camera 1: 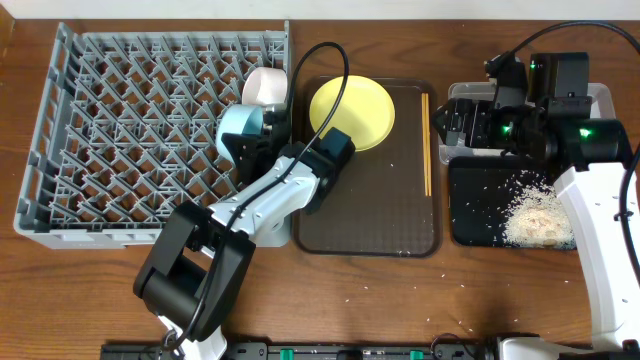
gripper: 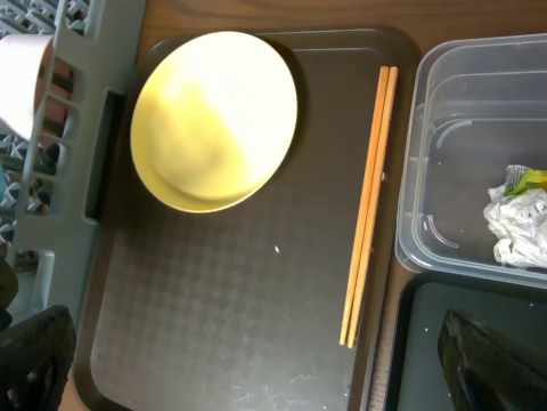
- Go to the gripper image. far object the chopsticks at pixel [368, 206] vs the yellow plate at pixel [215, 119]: the yellow plate
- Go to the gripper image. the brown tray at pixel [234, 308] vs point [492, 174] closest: point [492, 174]
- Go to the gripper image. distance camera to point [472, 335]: 3.1 inches
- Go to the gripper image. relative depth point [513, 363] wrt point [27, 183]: -10.2 inches
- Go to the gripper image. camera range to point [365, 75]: 13.1 inches
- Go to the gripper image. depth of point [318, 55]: 13.8 inches
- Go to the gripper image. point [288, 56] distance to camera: 14.2 inches
